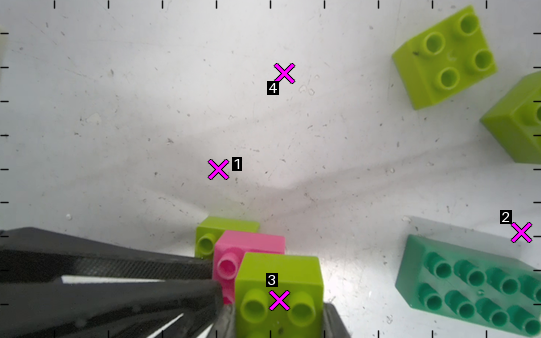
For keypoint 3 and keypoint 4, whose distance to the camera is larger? keypoint 4
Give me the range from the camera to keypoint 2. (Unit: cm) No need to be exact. 13
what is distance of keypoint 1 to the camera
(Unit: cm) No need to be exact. 15
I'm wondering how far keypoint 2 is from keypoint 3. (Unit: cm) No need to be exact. 14
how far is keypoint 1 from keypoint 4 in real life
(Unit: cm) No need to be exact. 6
